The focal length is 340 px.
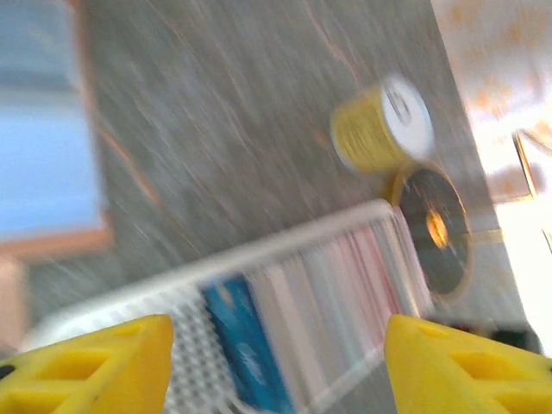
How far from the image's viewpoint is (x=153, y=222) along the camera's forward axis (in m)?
0.213

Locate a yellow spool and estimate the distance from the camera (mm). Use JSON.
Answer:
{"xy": [379, 125], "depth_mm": 286}

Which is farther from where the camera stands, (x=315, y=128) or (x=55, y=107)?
(x=315, y=128)

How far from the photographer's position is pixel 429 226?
366 mm

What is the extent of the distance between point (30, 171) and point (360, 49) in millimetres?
349

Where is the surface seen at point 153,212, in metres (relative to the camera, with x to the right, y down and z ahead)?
(-0.080, 0.005, 0.214)

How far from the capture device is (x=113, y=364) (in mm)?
65

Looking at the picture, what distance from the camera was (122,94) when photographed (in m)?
0.216

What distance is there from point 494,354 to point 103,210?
192 mm

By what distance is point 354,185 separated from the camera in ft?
1.101

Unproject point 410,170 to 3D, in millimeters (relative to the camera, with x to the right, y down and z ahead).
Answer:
(143, -37, 365)

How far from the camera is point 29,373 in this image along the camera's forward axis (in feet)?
0.204

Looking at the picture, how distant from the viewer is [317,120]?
322 mm

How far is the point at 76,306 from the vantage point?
0.180 metres

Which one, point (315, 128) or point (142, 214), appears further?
point (315, 128)

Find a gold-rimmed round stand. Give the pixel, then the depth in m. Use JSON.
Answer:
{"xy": [440, 228], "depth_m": 0.377}

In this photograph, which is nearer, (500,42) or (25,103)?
(25,103)

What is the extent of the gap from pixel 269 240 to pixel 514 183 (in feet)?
1.471

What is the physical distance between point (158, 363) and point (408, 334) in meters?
0.061

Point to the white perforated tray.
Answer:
(259, 246)
